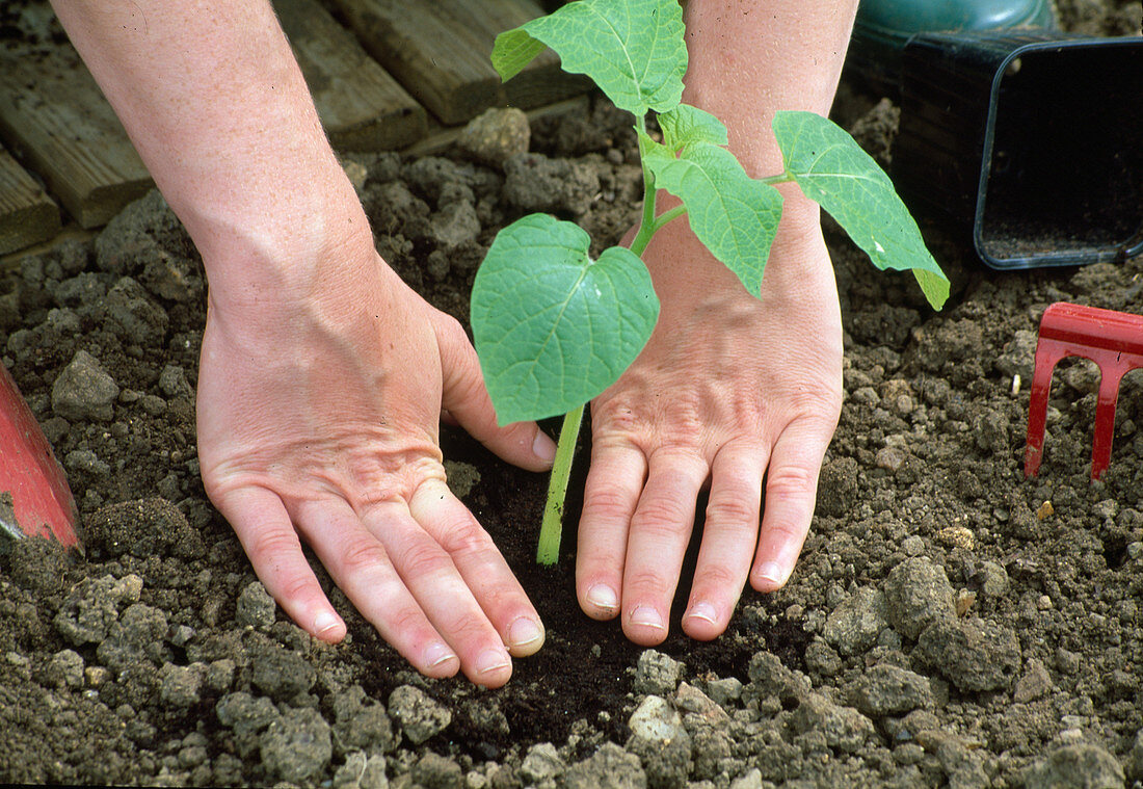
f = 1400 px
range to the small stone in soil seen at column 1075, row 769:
521 mm
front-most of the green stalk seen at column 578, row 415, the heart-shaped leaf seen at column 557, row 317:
The heart-shaped leaf
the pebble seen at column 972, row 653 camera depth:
580 mm
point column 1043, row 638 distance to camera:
599 mm
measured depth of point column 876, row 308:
771 mm
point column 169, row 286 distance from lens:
726 mm
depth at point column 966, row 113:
741 mm
